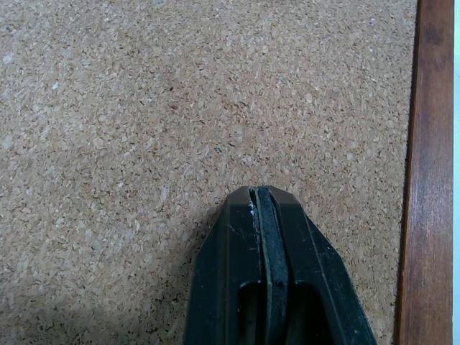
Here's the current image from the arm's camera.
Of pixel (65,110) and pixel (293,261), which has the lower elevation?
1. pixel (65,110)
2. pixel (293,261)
1
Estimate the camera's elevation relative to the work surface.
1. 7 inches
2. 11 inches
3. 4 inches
3
